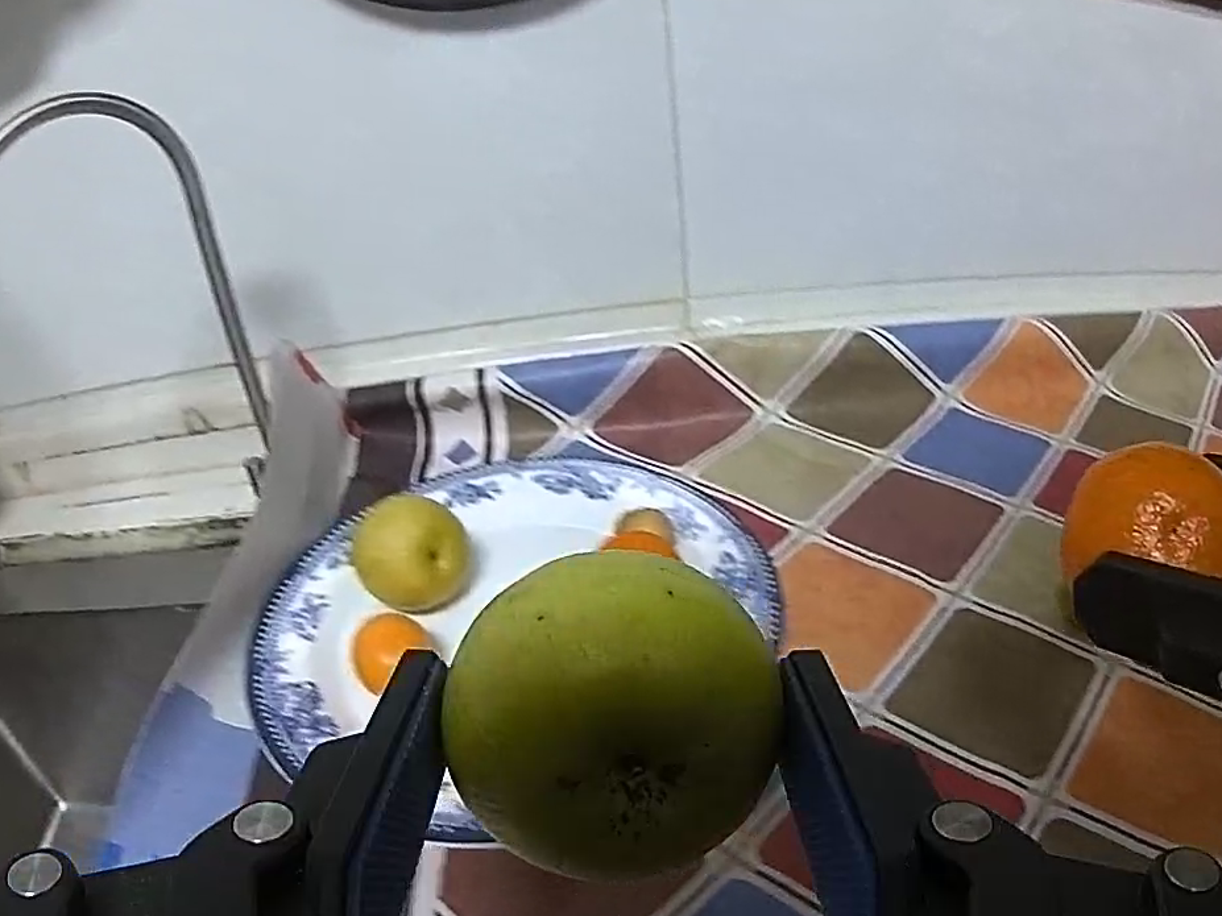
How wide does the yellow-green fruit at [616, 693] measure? 0.046 m
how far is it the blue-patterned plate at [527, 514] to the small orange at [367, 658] 0.122 m
